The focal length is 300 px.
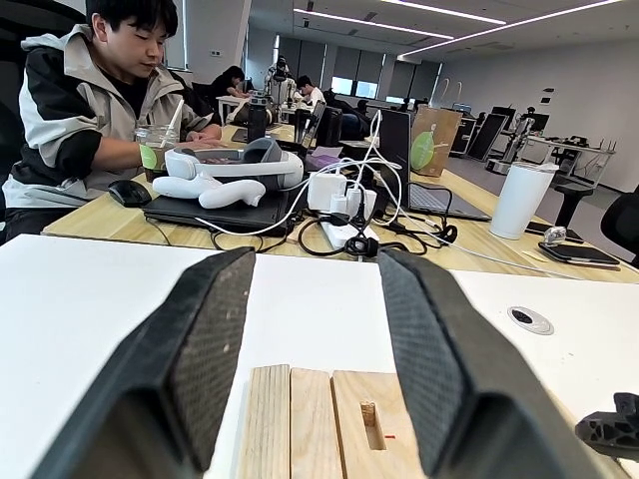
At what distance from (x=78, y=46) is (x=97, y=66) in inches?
2.34

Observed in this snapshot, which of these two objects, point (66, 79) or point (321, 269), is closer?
point (321, 269)

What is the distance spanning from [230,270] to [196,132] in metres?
1.122

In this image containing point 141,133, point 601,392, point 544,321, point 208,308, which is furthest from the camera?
point 141,133

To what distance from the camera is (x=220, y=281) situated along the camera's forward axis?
72mm

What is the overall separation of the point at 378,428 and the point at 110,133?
0.987 meters

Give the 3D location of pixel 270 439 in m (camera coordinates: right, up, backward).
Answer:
(-0.034, -0.140, -0.221)

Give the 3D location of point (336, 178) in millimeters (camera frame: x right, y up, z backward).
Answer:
(41, 142, -622)

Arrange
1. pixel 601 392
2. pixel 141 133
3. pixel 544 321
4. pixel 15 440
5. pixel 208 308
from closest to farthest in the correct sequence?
pixel 208 308 < pixel 15 440 < pixel 601 392 < pixel 544 321 < pixel 141 133

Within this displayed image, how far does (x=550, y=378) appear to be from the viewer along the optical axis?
1.117ft

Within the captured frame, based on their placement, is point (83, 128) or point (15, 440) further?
point (83, 128)

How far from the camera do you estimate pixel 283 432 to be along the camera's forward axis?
226mm

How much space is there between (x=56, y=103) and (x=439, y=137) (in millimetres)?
1252

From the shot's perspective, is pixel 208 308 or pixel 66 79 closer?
pixel 208 308

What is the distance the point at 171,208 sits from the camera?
22.23 inches

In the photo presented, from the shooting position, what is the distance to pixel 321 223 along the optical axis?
62.7 cm

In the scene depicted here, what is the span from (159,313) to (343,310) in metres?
0.352

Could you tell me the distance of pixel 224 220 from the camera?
0.555 metres

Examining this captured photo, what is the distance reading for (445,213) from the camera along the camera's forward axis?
828mm

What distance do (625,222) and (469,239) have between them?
1.168 meters

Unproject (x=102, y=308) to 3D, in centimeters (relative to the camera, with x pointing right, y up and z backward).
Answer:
(-24.4, -7.1, -34.6)

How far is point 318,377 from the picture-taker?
27.2cm

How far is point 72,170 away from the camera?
2.561 feet
